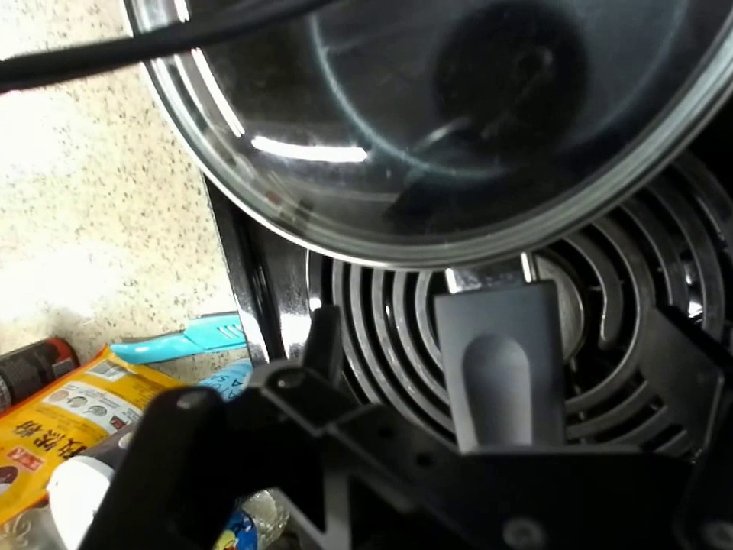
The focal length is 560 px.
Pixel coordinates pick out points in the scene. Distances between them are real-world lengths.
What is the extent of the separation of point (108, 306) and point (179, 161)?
162 mm

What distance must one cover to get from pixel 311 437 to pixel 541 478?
0.130 feet

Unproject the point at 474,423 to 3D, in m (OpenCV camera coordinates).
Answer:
(0.035, 0.048, 0.181)

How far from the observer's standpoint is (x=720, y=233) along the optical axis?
203 millimetres

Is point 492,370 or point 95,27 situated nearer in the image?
point 492,370

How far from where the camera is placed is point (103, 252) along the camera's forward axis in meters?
0.470

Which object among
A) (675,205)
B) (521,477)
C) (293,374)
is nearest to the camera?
(521,477)

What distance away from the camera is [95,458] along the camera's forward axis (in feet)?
1.003

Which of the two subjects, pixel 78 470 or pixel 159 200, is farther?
pixel 159 200

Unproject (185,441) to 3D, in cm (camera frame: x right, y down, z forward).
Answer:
(-3.1, 2.9, 9.7)

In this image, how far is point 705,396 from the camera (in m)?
0.127

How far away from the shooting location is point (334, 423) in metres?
0.095

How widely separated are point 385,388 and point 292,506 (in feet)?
0.608

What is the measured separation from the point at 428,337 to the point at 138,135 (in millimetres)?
273

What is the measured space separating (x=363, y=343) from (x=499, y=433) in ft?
0.412

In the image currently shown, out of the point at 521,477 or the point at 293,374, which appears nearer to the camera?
the point at 521,477

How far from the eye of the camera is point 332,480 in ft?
0.315

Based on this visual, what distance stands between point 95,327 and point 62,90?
0.649 feet

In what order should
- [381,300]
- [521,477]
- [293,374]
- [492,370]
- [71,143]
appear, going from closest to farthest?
[521,477]
[293,374]
[492,370]
[381,300]
[71,143]

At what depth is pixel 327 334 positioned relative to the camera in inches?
5.49

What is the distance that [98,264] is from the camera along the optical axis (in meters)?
0.478

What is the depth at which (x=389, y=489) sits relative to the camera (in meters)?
0.082

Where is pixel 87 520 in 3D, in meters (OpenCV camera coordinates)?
(-0.153, 0.135, 0.315)
